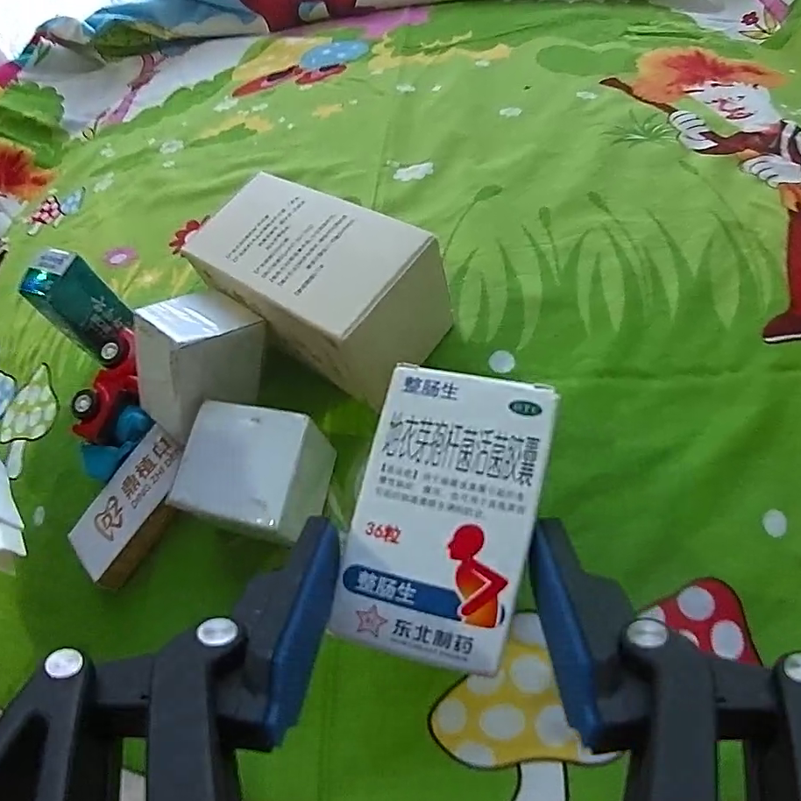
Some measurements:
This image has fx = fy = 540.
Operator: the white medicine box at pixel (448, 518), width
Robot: To grasp the white medicine box at pixel (448, 518), the gripper must open about 4.0cm.
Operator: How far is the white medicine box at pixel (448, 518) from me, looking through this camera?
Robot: The camera sees the white medicine box at pixel (448, 518) at a depth of 11.6cm.
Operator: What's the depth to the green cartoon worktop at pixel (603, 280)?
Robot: The depth of the green cartoon worktop at pixel (603, 280) is 21.8cm.
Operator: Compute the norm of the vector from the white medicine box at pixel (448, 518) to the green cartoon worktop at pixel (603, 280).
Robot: The distance from the white medicine box at pixel (448, 518) to the green cartoon worktop at pixel (603, 280) is 14.4cm.
